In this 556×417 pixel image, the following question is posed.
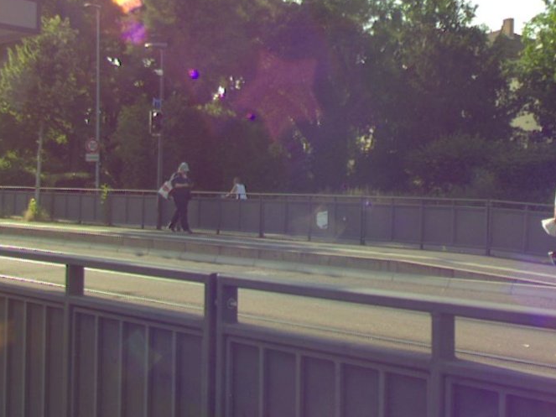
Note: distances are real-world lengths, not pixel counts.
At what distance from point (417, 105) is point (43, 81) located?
50.1 feet

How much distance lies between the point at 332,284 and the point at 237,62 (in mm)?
21092

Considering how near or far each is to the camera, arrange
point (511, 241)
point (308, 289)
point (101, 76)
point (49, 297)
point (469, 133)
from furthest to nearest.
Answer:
point (101, 76), point (469, 133), point (511, 241), point (308, 289), point (49, 297)

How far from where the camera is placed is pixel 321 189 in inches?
1398

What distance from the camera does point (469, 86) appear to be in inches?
1339

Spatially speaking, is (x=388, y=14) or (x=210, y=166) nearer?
(x=388, y=14)

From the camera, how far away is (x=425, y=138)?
3218 centimetres

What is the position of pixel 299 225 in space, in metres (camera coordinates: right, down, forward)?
(0.48, 0.34, 18.01)

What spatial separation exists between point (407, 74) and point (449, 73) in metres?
1.81

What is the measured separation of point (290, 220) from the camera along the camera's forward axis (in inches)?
713

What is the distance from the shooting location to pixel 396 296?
11512mm

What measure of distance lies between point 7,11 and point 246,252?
9.34m

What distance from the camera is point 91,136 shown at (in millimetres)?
40591

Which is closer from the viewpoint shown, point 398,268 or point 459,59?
point 398,268

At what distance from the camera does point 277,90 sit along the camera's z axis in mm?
31505

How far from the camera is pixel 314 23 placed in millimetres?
32898

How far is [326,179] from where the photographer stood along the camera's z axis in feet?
116

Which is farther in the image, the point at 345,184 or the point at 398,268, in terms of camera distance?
the point at 345,184

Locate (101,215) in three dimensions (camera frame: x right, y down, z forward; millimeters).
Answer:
(-4754, 160, 22747)

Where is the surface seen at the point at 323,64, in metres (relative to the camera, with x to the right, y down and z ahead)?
(1.73, -5.29, 31.22)

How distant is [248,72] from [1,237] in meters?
14.7

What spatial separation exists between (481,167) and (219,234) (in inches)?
481

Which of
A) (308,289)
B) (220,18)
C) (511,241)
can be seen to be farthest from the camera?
(220,18)
